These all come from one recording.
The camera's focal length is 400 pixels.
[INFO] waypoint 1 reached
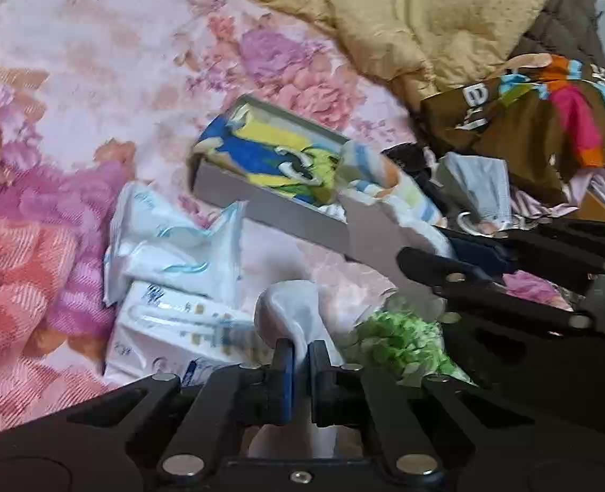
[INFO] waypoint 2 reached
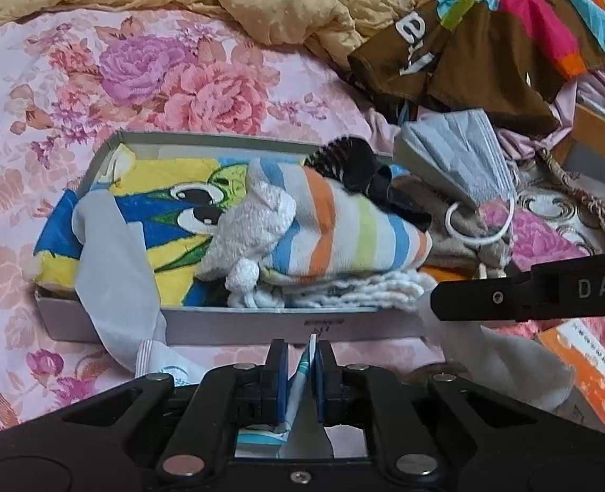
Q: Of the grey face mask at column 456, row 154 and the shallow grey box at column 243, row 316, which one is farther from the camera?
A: The grey face mask sits farther back.
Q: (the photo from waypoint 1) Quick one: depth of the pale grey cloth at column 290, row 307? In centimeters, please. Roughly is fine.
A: Around 15 cm.
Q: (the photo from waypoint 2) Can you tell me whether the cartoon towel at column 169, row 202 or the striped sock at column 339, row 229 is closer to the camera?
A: The striped sock is closer.
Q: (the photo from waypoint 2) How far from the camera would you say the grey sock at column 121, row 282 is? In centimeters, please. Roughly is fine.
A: I'd say 19 cm.
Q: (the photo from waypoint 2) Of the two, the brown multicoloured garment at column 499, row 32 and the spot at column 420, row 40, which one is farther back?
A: It's the spot at column 420, row 40.
